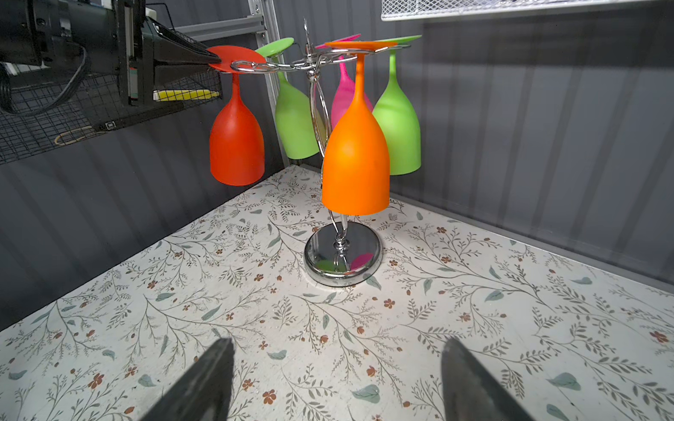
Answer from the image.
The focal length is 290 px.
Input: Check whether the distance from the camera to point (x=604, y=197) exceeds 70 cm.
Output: no
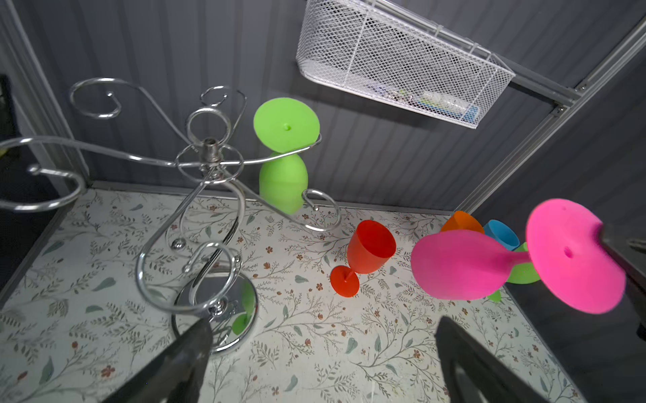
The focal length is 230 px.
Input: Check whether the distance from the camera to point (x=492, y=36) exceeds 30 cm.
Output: yes
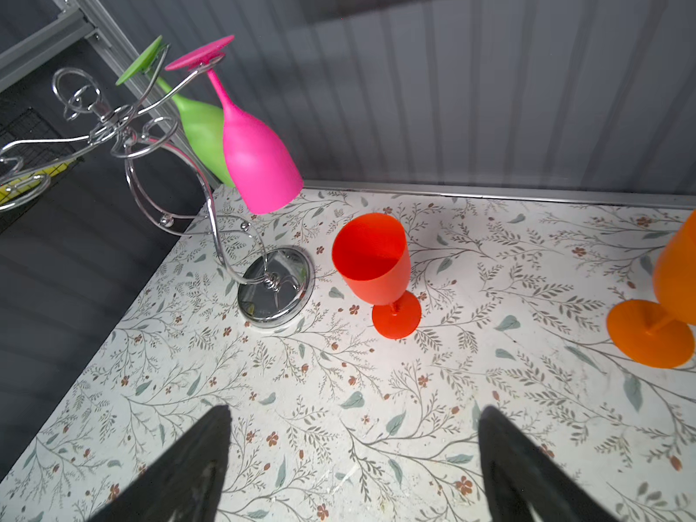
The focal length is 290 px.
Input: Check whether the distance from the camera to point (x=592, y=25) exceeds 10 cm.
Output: yes
